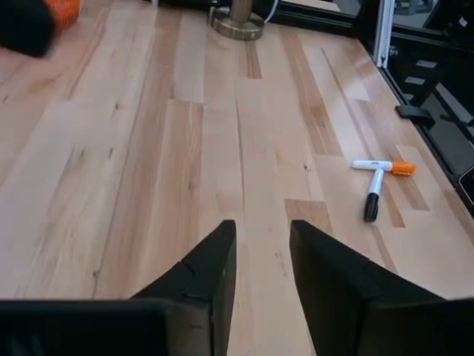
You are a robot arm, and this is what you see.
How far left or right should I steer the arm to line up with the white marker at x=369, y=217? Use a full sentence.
The lateral shift required before the jaws line up with the white marker at x=369, y=217 is 0.126 m to the right.
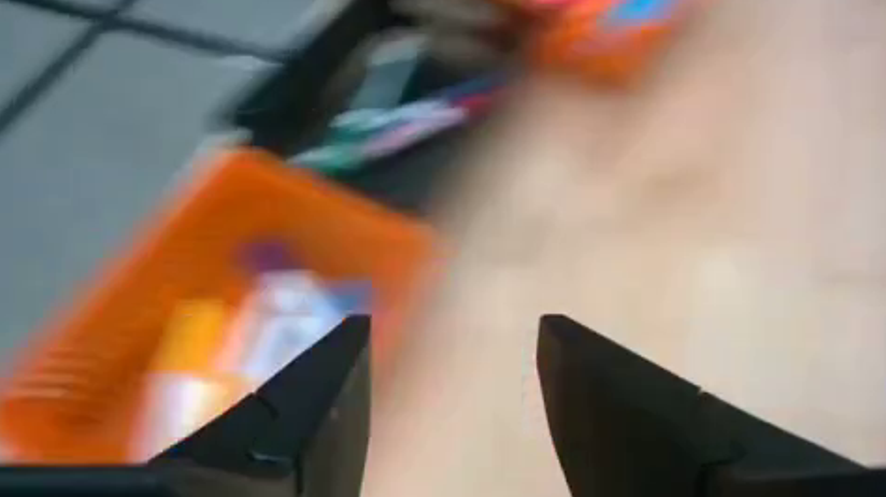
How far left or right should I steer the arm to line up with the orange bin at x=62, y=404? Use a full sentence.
The lateral shift required before the jaws line up with the orange bin at x=62, y=404 is 0.148 m to the left.
